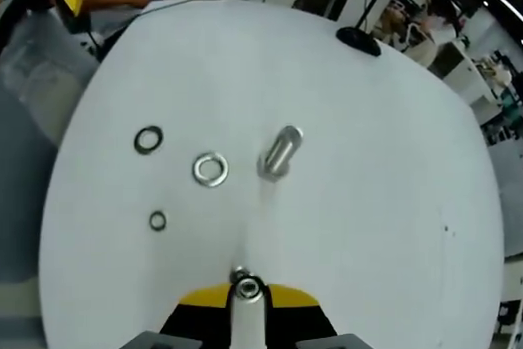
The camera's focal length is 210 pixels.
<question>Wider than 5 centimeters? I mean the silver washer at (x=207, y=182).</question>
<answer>No</answer>
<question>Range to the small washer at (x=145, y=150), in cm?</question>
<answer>20 centimeters</answer>
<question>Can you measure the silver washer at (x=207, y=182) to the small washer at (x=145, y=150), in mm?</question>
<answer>76 millimeters</answer>
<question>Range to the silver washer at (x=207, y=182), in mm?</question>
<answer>200 millimeters</answer>
